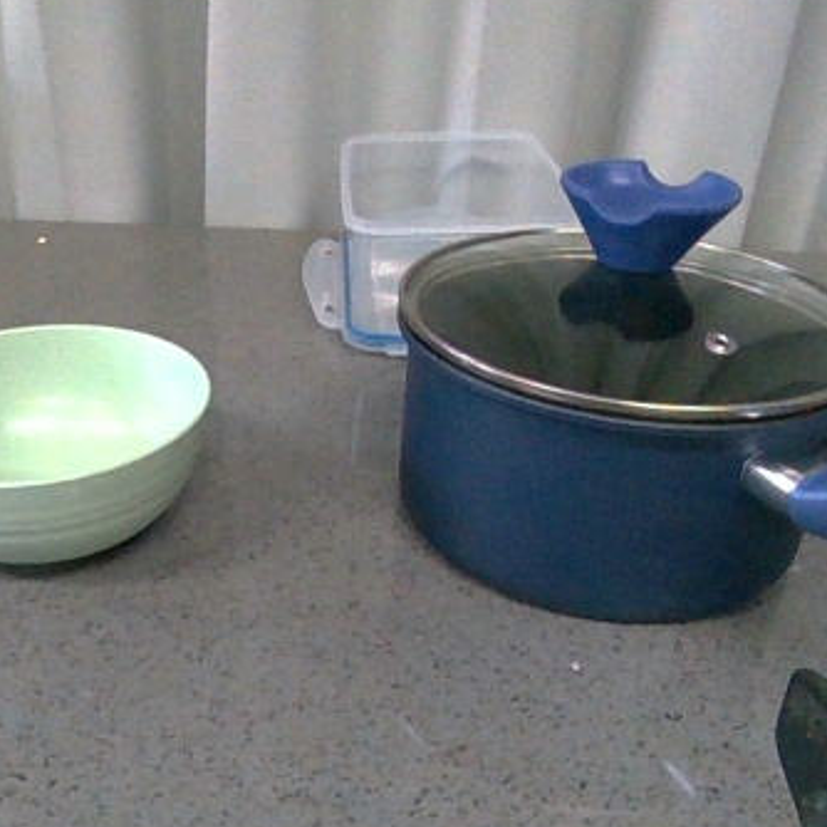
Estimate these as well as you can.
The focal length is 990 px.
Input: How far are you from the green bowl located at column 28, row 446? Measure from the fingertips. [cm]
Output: About 35.4 centimetres
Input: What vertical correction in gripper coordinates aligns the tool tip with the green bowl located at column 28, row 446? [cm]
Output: Down: 13.8 centimetres
